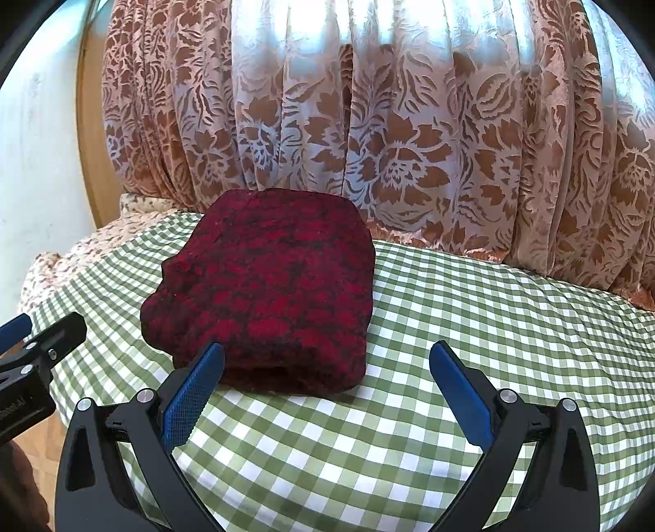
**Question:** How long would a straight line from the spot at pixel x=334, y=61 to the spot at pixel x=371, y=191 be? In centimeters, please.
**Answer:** Around 27.5 cm, point to point.

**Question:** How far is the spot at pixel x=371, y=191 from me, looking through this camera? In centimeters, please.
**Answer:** 49.4 cm or so.

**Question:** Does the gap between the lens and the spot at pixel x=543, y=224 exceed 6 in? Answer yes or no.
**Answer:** yes

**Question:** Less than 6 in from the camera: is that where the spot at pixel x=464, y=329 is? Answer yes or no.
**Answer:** no

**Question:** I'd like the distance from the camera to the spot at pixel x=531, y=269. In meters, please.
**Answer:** About 0.384 m.

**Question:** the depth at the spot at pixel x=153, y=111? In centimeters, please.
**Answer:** Around 47.1 cm.

